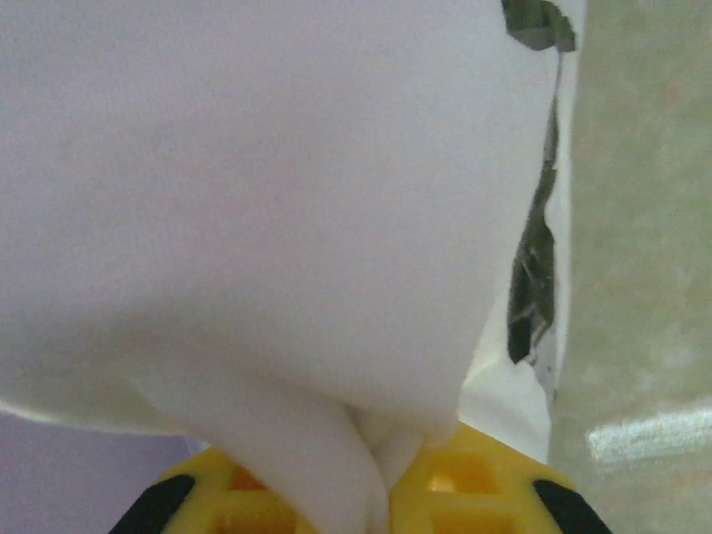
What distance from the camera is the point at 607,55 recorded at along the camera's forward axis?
26.5 cm

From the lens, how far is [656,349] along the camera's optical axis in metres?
0.272

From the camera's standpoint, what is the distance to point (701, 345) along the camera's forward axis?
26.4cm

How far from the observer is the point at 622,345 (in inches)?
10.98

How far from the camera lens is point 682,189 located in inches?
10.19

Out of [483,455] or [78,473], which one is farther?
[78,473]

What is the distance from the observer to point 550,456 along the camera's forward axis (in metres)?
0.301

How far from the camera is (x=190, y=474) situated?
63 millimetres

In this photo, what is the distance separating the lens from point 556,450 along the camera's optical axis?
29.9cm

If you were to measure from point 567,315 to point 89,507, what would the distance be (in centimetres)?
40.5

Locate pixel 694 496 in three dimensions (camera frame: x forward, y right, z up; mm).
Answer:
(274, 214, -145)

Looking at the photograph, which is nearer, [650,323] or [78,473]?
[650,323]

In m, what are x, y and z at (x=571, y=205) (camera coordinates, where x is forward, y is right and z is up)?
(0.281, 0.139, 0.040)

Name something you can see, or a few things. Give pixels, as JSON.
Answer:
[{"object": "white shirt", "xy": [278, 223]}]

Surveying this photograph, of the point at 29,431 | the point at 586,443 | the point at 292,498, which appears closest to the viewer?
the point at 292,498

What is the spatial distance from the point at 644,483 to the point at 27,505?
444mm

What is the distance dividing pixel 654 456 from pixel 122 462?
0.414m

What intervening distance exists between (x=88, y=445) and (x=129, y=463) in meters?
0.039
